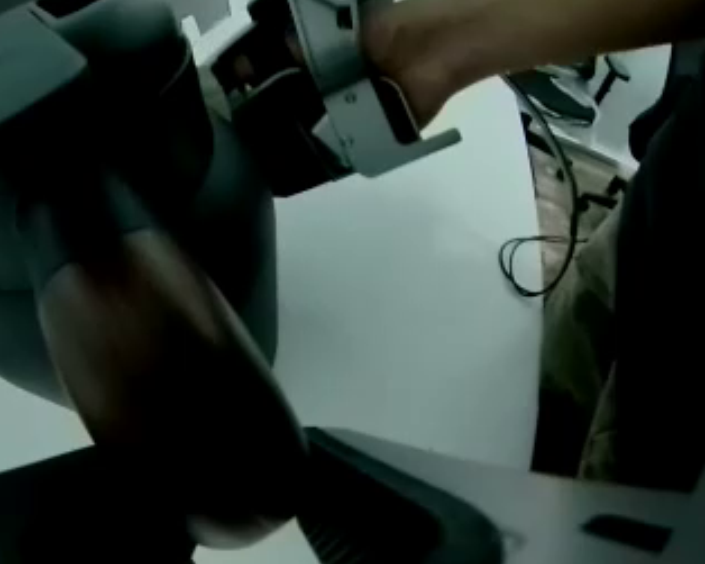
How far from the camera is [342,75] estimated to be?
153 millimetres

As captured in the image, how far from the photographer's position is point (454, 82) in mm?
170

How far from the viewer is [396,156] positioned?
0.564 ft

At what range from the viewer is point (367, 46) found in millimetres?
156

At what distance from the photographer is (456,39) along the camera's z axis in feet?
0.524

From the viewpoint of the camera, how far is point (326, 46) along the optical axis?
14.1cm

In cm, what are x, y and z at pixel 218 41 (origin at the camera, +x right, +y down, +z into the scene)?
(-22.4, -45.7, 51.1)

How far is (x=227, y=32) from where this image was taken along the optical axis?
539mm

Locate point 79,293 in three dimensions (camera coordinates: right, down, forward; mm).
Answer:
(-34, 2, 34)

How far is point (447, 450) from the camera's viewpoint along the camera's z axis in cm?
22.7

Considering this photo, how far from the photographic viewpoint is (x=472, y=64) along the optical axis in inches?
6.57

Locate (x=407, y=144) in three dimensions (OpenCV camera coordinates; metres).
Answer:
(0.030, -0.069, 0.170)
